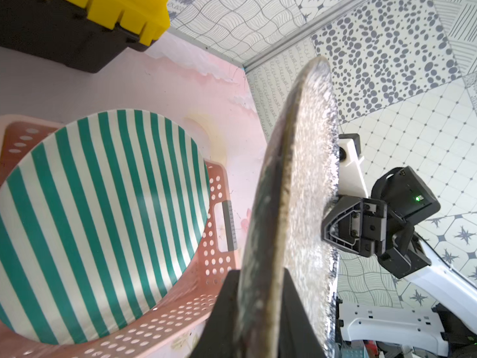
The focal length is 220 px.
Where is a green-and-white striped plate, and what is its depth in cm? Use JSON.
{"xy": [97, 219], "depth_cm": 24.0}
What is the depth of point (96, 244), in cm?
24.2
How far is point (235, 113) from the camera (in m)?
0.68
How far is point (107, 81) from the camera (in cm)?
35.1
